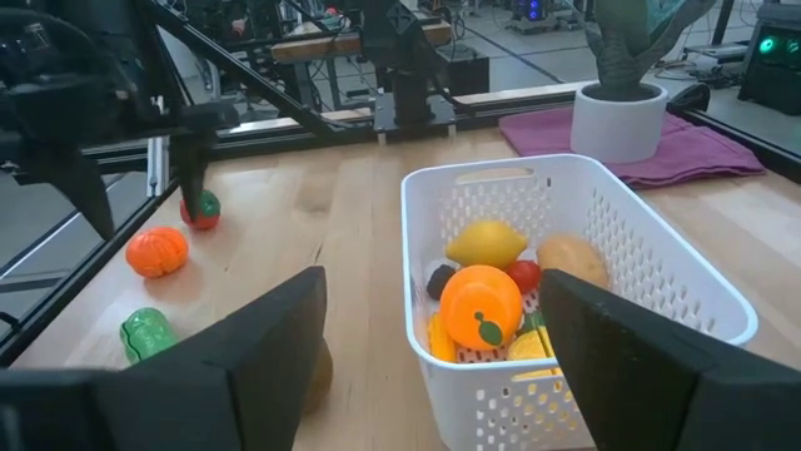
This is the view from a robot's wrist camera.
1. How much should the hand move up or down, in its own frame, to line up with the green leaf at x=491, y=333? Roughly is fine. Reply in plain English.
Move the gripper 10 cm down.
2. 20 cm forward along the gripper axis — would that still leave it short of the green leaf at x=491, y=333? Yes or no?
no
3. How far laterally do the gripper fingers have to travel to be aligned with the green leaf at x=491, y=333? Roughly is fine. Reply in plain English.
Looks like 5 cm right.
